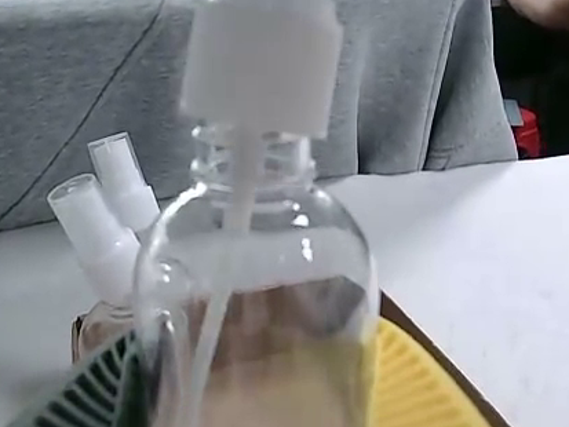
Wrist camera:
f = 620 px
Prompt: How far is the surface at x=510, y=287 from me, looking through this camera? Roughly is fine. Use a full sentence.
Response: The surface at x=510, y=287 sits 37 cm from the camera.

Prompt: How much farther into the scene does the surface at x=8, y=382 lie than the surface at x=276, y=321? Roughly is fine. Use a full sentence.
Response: The distance from the camera to the surface at x=8, y=382 exceeds that to the surface at x=276, y=321 by 23 cm.

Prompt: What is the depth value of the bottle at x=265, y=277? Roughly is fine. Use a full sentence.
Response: Looking through the camera, the bottle at x=265, y=277 is about 9 cm away.

